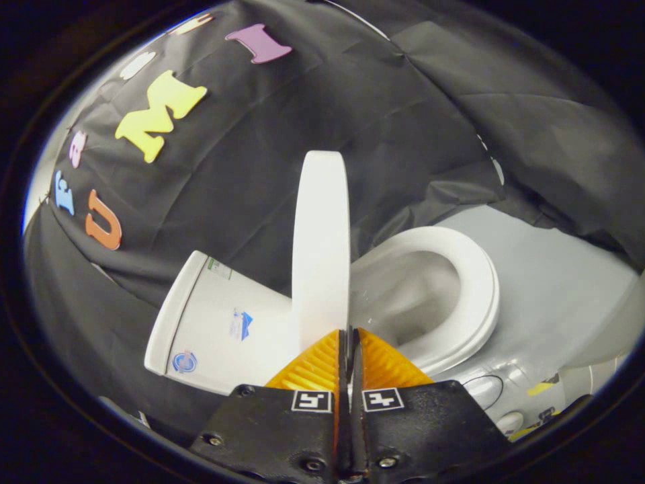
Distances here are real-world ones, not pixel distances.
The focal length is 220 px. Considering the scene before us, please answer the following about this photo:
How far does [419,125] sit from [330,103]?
0.383 meters

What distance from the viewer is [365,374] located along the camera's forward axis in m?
0.085

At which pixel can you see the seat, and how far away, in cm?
[476, 296], 26.4 cm

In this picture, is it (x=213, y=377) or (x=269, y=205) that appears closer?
(x=213, y=377)

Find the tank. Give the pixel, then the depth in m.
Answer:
[213, 322], 0.376 m

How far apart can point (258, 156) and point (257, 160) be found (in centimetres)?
1.6

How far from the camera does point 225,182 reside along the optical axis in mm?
806

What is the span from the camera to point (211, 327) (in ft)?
1.186

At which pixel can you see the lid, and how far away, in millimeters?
(320,242), 135 millimeters

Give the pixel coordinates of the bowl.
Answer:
(409,296)

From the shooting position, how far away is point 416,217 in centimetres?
105.5

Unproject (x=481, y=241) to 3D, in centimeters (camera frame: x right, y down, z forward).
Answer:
(65.2, -0.4, 72.0)

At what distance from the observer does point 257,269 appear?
110.6cm

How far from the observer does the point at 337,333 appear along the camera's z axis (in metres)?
0.126

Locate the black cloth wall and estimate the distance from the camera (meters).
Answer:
(261, 169), 0.815 meters

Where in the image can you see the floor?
(550, 269)

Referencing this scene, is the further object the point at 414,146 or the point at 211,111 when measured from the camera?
the point at 414,146

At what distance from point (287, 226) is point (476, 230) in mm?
869

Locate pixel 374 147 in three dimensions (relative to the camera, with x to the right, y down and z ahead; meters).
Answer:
(0.221, -0.488, 0.865)

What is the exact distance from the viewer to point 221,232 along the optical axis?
93.9cm

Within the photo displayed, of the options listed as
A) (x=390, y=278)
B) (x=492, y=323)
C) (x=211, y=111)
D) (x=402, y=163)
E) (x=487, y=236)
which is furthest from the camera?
(x=402, y=163)

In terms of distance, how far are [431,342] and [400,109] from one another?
3.061 feet

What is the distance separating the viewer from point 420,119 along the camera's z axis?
690mm
